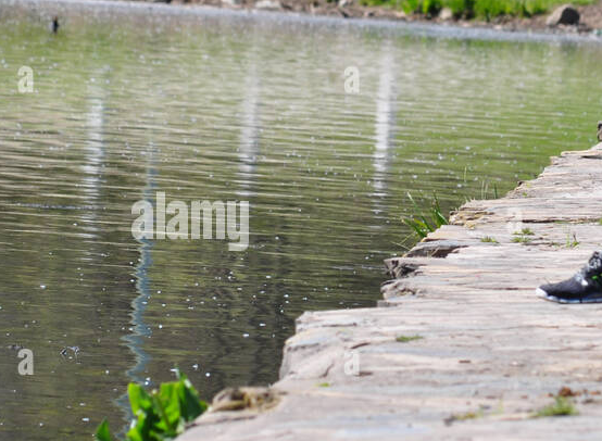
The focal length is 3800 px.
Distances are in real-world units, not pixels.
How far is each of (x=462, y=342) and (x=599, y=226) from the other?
5721mm

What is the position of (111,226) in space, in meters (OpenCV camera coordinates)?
(-1.01, 0.03, 20.31)

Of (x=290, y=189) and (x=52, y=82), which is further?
(x=52, y=82)

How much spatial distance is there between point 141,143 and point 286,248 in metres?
6.86

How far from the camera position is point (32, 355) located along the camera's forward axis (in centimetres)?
1484

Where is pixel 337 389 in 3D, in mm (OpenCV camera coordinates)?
(105, 488, 10986)

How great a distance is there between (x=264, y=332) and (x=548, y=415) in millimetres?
6080

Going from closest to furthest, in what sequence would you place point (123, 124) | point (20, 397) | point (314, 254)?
point (20, 397) < point (314, 254) < point (123, 124)

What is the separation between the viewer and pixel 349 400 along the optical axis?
1066 cm

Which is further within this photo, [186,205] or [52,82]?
[52,82]

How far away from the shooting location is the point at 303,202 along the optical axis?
22.8m

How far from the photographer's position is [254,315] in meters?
16.7

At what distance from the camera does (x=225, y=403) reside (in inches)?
436

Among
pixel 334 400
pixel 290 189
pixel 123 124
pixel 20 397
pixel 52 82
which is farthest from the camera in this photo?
pixel 52 82

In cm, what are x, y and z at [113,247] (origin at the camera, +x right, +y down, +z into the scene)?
(-95, 13, 1921)

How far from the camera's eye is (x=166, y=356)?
15063mm

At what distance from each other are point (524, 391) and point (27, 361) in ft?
14.5

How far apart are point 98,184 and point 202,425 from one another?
12302 millimetres

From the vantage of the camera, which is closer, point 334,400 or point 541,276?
point 334,400

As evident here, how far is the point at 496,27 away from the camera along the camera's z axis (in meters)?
55.1

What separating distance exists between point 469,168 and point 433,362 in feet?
48.8

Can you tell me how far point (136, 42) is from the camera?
42840mm

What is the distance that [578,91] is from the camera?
3922 cm
